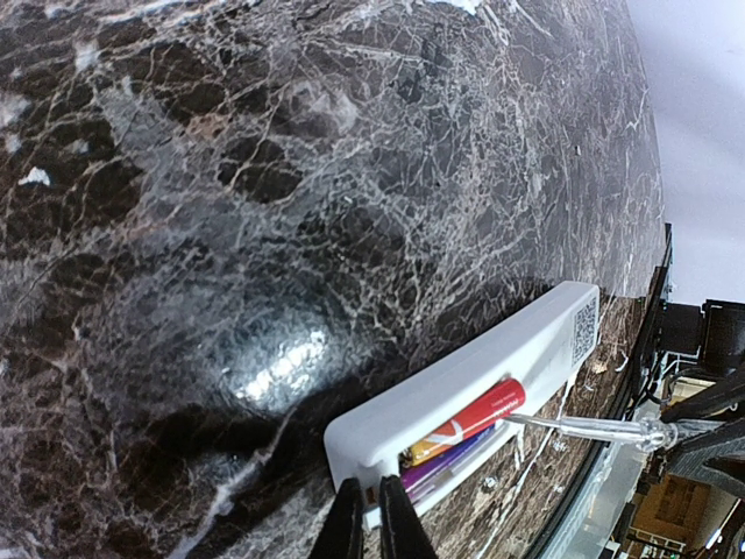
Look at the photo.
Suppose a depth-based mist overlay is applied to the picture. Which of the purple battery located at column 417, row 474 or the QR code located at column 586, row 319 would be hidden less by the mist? the purple battery
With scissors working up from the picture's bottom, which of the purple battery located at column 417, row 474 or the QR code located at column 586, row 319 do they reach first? the purple battery
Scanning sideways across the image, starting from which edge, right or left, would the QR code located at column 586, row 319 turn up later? left
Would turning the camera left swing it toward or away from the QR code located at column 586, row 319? away from
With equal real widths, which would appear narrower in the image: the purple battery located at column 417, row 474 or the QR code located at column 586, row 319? the QR code
